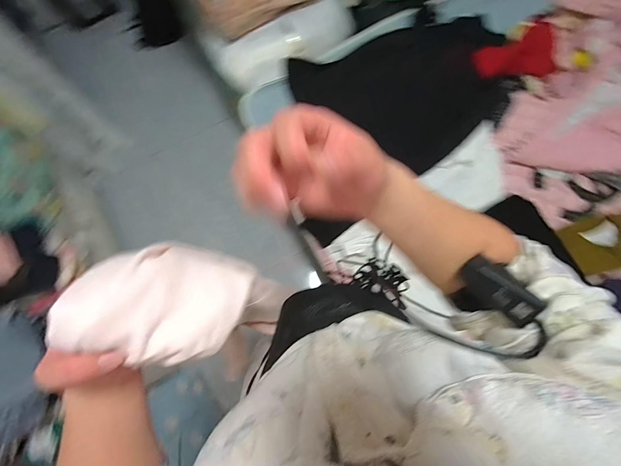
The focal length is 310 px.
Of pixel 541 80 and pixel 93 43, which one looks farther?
pixel 93 43

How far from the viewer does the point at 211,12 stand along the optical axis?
0.97 metres

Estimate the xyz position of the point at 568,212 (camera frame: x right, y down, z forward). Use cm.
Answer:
(79.9, -6.1, 96.1)

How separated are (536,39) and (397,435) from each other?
4.029 ft

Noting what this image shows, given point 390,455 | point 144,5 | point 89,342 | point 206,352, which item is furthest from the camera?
point 144,5

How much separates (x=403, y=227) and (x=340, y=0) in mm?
1115

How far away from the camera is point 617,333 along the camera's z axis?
0.21 metres

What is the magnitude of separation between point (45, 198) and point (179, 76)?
1151mm

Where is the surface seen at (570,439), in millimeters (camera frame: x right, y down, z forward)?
(140, 111, 167)

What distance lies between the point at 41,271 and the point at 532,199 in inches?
58.71

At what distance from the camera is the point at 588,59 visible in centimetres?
100.6

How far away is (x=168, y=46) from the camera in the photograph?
1746mm

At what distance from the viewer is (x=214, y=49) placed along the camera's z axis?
41.33 inches

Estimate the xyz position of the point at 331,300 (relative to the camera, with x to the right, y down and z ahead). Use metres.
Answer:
(0.032, 0.101, 0.463)

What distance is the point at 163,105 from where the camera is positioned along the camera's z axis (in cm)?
186.1

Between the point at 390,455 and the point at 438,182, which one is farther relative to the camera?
the point at 438,182

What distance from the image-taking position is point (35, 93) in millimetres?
1218

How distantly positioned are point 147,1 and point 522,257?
6.574 feet

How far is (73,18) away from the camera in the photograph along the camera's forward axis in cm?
161.3

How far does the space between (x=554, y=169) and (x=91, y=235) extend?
1640 mm

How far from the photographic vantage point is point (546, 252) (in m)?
0.31

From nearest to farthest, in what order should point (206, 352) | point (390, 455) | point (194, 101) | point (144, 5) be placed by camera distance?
point (390, 455) → point (206, 352) → point (144, 5) → point (194, 101)

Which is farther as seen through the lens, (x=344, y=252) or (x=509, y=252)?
(x=344, y=252)
